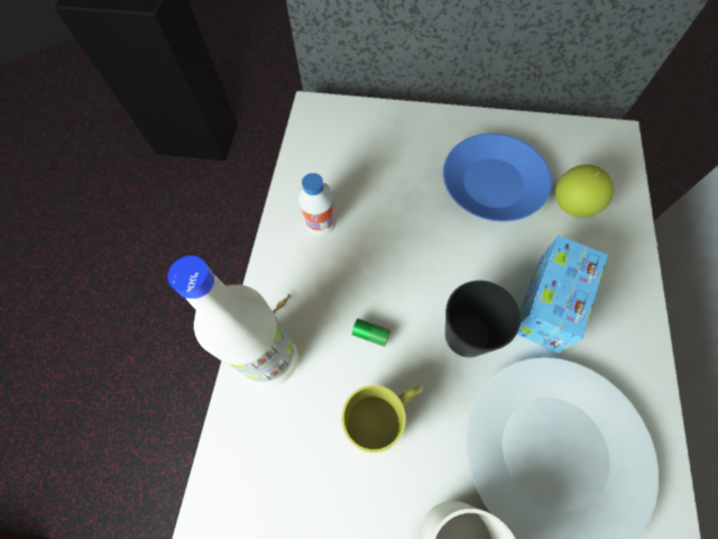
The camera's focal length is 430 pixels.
Prompt: Is the spot at pixel [93, 19] located more distant from the camera compared to the bottle at [236, 323]?
[a] Yes
[b] No
Response: a

Prompt: Is the distance from the camera to the box at [561, 294] smaller than the distance from the camera to the plate at [497, 177]?
[a] Yes
[b] No
Response: a

Prompt: Who's closer to the camera, the spot at pixel [598, 434] or the spot at pixel [511, 258]?
[a] the spot at pixel [598, 434]
[b] the spot at pixel [511, 258]
Response: a

Prompt: Could you check which is nearer to the camera, the spot at pixel [36, 371] or the spot at pixel [306, 195]?
[a] the spot at pixel [36, 371]
[b] the spot at pixel [306, 195]
Response: b

